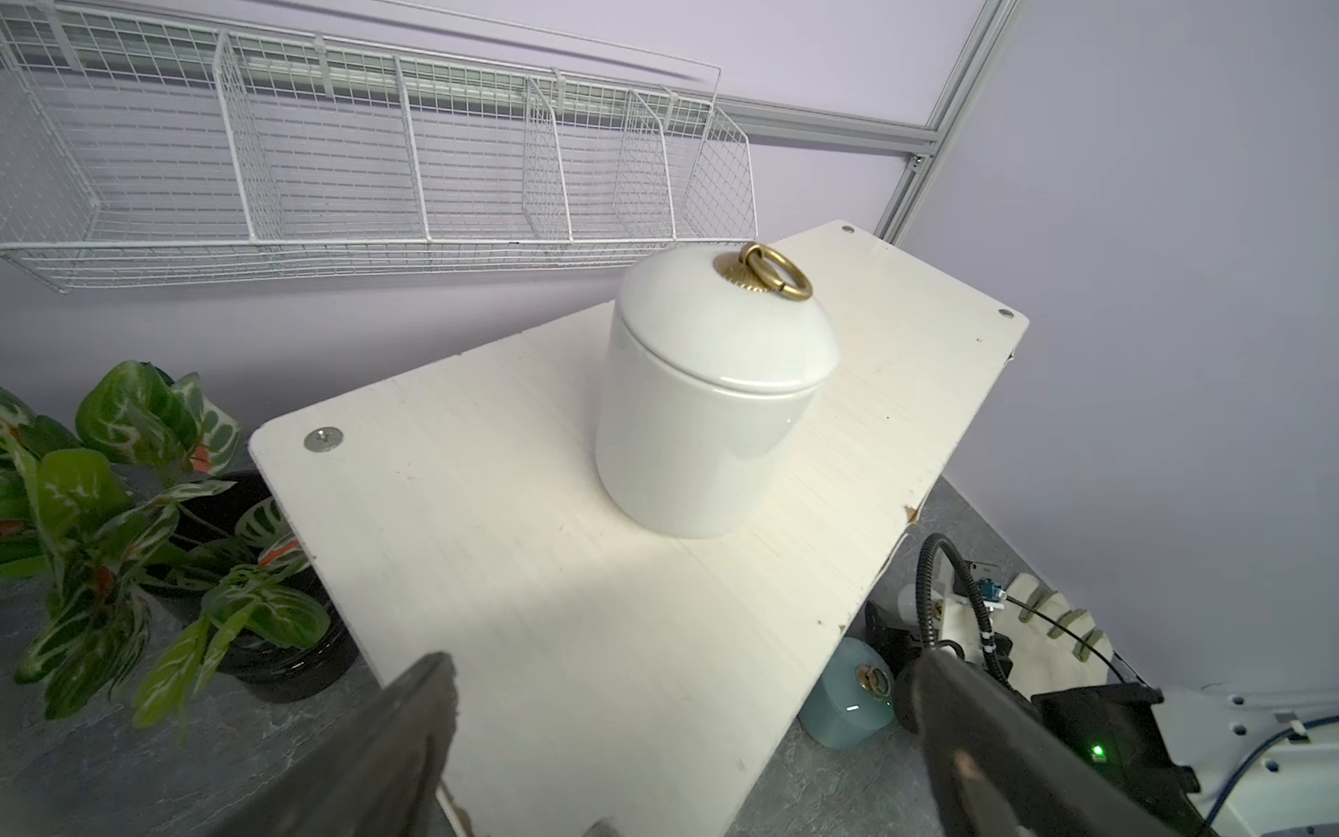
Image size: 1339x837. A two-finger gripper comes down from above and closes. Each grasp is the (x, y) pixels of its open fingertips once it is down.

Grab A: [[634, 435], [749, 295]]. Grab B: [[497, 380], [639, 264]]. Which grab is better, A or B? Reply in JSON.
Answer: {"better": "A", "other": "slips"}

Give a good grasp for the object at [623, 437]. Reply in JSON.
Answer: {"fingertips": [[591, 304], [848, 409]]}

